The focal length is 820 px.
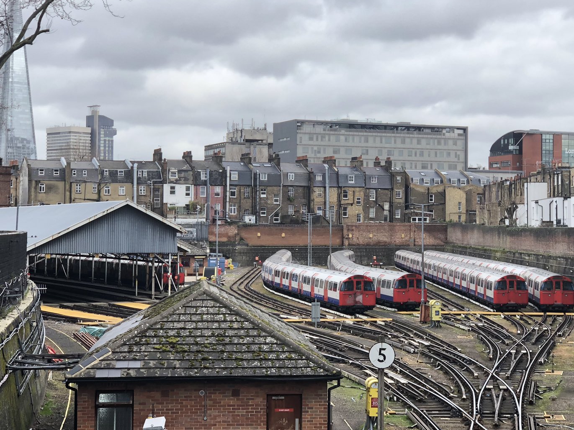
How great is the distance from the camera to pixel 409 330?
40.8 meters

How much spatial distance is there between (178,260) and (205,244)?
73.4ft

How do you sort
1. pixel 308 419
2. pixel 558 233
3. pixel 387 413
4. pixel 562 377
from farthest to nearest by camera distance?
pixel 558 233 > pixel 562 377 > pixel 387 413 > pixel 308 419

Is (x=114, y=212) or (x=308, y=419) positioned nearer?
(x=308, y=419)

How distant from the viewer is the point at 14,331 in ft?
63.3

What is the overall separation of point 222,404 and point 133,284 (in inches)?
1940

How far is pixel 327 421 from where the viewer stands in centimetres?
1588

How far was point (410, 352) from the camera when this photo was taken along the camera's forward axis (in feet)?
114

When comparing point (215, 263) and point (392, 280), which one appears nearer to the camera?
point (392, 280)

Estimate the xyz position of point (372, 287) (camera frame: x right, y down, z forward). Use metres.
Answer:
(5.12, 4.35, 48.70)

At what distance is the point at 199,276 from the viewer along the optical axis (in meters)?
71.0

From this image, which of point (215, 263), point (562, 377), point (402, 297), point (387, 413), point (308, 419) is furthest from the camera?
point (215, 263)

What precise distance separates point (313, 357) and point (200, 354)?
2.16m

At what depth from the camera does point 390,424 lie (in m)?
22.1

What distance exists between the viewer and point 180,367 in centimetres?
1534

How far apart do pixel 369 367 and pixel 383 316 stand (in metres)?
17.2

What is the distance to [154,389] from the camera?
50.2ft

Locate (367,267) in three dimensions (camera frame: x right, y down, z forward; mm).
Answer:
(5691, 3722, 57519)

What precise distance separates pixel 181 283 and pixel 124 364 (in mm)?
44635

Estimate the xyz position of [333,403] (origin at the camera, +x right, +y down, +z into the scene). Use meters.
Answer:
(1.34, 5.47, 23.86)

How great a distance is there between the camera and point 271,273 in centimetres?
6191

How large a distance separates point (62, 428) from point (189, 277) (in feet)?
163
